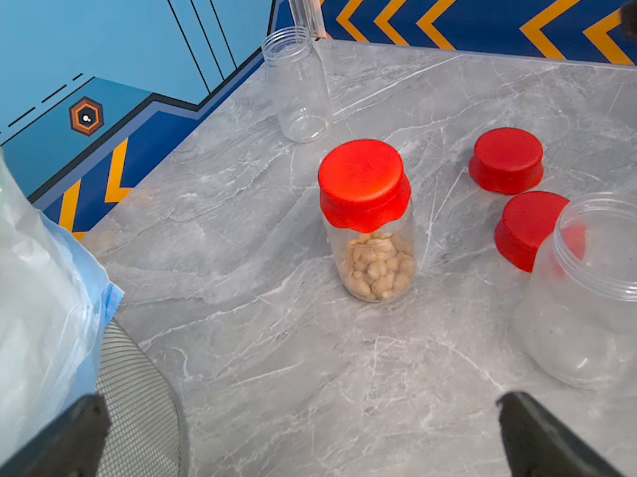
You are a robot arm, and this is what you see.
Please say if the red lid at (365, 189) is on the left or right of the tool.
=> right
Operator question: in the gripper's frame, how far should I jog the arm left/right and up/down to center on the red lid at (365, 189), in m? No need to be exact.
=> right: 0.04; down: 0.05
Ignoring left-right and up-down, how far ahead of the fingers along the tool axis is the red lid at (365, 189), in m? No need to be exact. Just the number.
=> 0.20
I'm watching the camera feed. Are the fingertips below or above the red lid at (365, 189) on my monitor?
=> below
